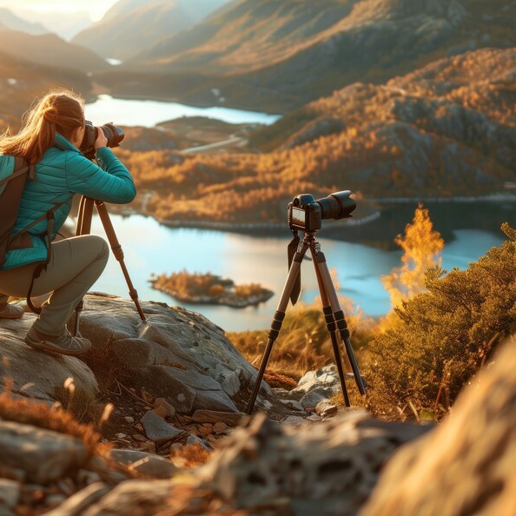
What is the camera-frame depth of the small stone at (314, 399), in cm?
833.6
